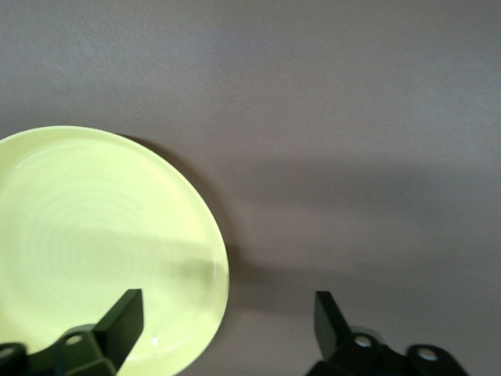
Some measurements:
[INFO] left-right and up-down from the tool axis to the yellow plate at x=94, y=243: Left by 93mm, up by 20mm.
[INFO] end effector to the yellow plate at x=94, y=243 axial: 39mm.
